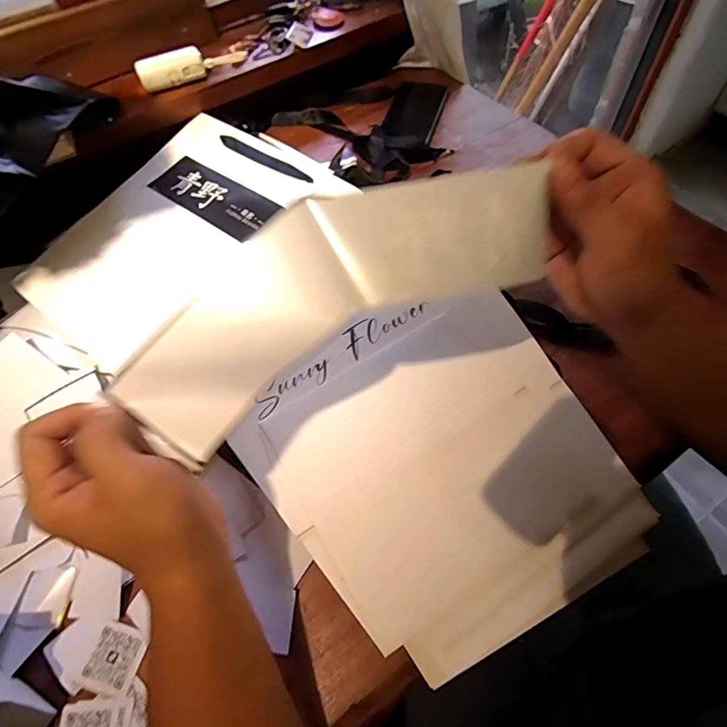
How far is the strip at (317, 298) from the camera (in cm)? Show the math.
Endpoints: (121, 407), (546, 166)
Real span ≈ 29.9 cm
Span in the image = √((546 - 121)² + (407 - 166)²) = 489 px
Focal length ≈ 440 px
Depth = focal length · real span / span in the image = 440 · 29.9 / 489 = 26.9 cm
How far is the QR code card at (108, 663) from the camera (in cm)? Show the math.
Endpoints: (130, 626), (98, 694)
Real span ≈ 5.8 cm
Span in the image = √((130 - 98)² + (694 - 626)²) = 75 px
Depth = focal length · real span / span in the image = 440 · 5.8 / 75 = 34.0 cm
